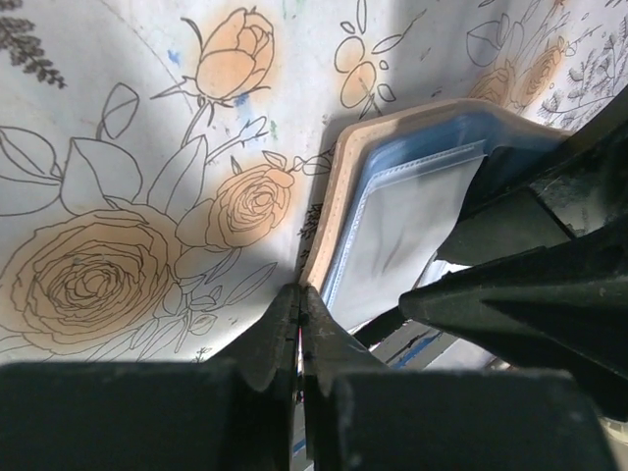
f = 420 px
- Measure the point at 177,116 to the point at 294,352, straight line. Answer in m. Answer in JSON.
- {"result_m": 0.054}
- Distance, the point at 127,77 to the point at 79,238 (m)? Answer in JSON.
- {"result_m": 0.034}
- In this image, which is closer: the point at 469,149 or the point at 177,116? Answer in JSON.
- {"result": "point at 177,116"}
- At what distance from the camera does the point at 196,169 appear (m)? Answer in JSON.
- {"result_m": 0.093}
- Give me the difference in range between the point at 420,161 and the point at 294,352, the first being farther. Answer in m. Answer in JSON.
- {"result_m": 0.053}
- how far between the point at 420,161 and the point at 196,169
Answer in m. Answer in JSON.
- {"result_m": 0.080}
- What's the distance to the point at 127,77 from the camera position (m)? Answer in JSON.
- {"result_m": 0.072}
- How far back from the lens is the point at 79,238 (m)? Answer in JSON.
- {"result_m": 0.084}
